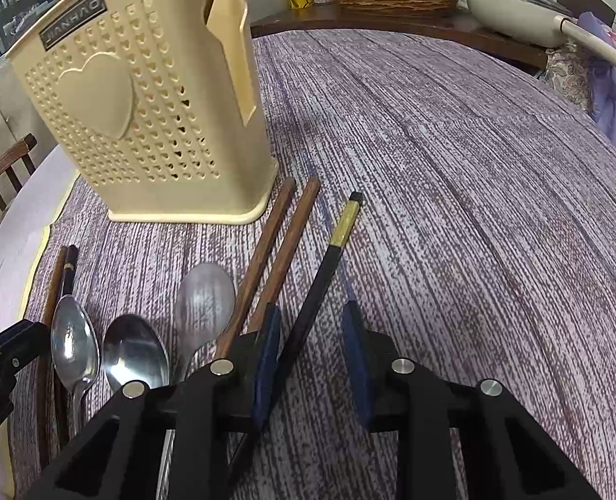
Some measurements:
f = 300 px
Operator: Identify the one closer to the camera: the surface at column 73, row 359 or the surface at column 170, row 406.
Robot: Should be the surface at column 170, row 406.
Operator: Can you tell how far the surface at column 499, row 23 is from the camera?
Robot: Approximately 39.9 centimeters.
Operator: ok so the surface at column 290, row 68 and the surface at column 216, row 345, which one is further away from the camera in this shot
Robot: The surface at column 290, row 68, by depth.
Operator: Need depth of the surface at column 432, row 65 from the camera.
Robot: It's about 30.1 centimeters away.
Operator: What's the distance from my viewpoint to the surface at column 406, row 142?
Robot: It's 20.3 centimeters away.
